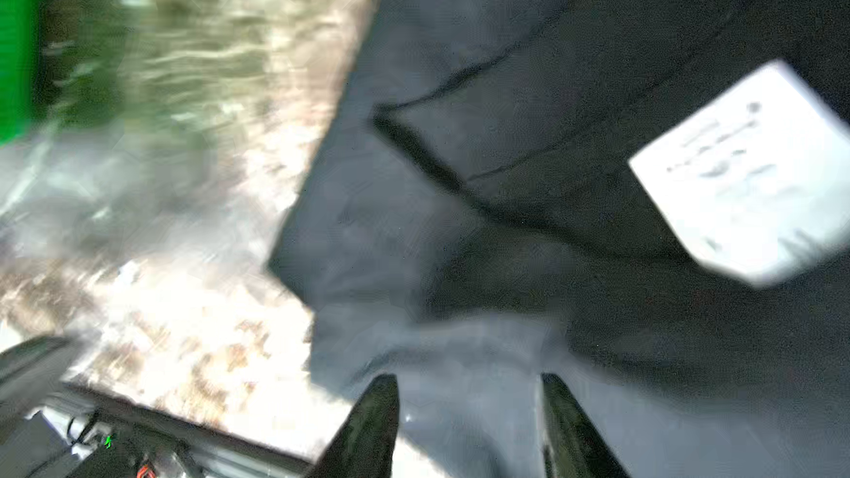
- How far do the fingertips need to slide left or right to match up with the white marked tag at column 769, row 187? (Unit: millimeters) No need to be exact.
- Right by 70 mm.
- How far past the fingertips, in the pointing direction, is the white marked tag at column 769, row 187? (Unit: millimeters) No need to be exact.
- About 6 mm.
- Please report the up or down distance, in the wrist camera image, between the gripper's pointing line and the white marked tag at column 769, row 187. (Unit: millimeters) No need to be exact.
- Up by 57 mm.
